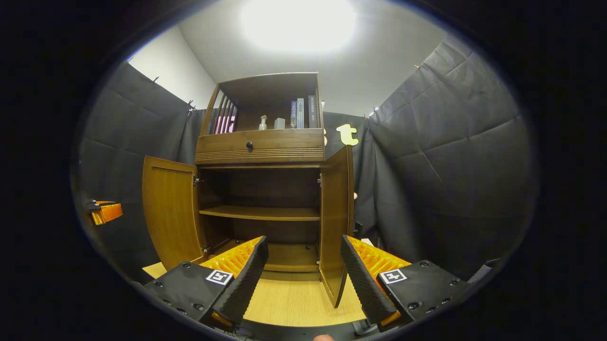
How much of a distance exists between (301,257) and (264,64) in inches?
93.75

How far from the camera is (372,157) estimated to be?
137.4 centimetres

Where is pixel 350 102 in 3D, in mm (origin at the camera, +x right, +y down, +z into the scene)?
(583, -1030, 1673)

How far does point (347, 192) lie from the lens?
28.1 centimetres

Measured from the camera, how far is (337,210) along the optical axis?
13.66 inches

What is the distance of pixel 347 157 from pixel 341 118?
4.982 ft

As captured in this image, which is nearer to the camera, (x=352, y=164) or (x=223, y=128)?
(x=352, y=164)

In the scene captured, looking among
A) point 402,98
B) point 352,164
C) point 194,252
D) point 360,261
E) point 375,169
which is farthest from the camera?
point 375,169

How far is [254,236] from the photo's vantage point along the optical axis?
873mm

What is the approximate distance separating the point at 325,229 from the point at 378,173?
0.984 metres

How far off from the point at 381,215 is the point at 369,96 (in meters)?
1.638

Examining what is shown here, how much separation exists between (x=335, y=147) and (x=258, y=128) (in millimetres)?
790

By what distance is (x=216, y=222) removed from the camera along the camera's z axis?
68.6 cm

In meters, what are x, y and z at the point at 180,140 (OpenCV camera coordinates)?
(-1.223, -0.380, 1.107)

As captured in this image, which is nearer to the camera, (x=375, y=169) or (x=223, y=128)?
(x=223, y=128)

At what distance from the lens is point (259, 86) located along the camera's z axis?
77.9 cm

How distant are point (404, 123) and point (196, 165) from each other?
1.277m

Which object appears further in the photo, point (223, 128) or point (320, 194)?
point (223, 128)

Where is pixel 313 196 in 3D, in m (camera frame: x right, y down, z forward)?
(0.056, 0.154, 0.922)

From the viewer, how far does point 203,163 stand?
1.841 ft

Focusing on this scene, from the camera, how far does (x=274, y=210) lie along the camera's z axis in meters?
0.722

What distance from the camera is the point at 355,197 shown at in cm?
129.5

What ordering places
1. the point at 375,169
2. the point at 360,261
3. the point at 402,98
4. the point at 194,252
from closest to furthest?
1. the point at 360,261
2. the point at 194,252
3. the point at 402,98
4. the point at 375,169
